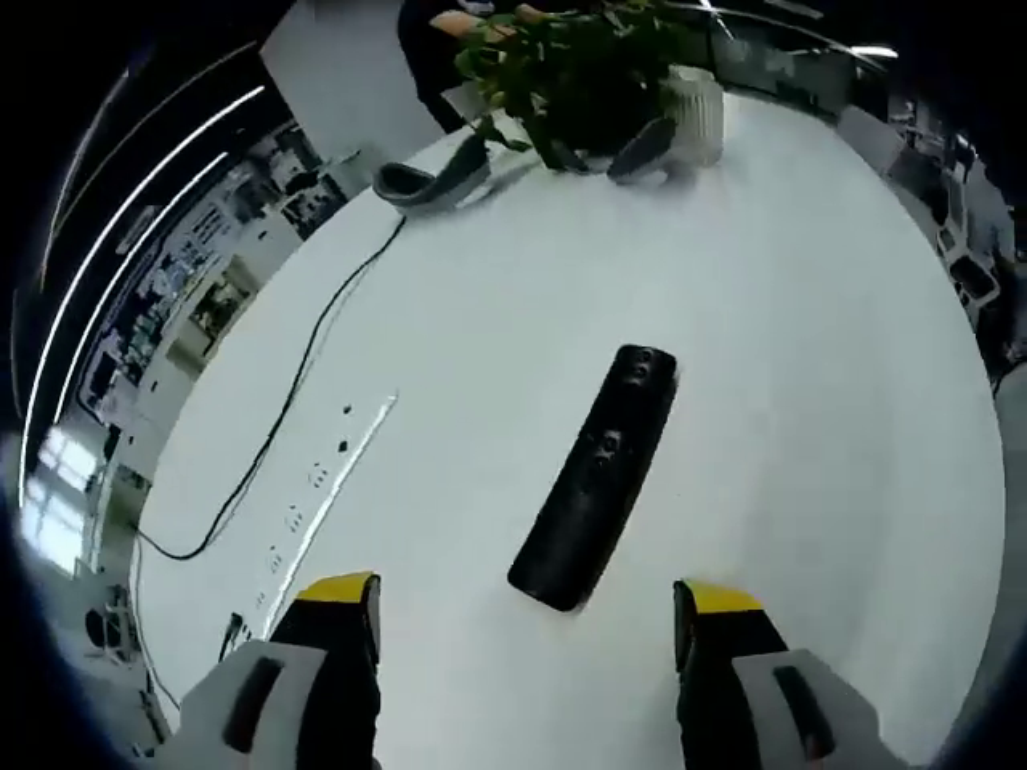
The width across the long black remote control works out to 40 millimetres.
